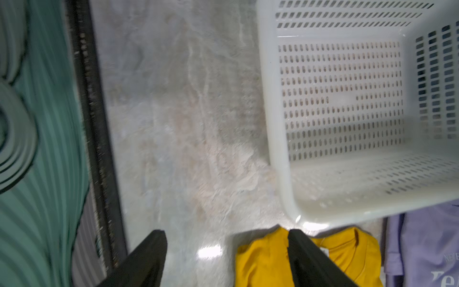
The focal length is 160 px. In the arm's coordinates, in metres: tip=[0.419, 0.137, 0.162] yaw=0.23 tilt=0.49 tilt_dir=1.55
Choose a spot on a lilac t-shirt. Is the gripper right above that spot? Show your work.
Lilac t-shirt: at (416, 236)
Where the gripper would land: (214, 181)
Error right in the image ≈ 0.359 m
Error up in the image ≈ -0.102 m
Image right, in the arm's axes = (cos(yaw), sin(yaw)) = (cos(0.23), sin(0.23)) = (0.974, 0.228)
Image up, in the arm's axes = (-sin(yaw), cos(yaw)) = (-0.228, 0.974)
Move = error right * image right + error up * image up = 0.359 * (0.974, 0.228) + (-0.102) * (-0.228, 0.974) = (0.373, -0.017) m
Goal = tip + move = (0.419, 0.137) + (0.373, -0.017) = (0.792, 0.120) m
Distance to move = sqrt(0.373^2 + (-0.017)^2) = 0.373 m
Lined up (within 0.02 m)? 0.373 >= 0.02, so no
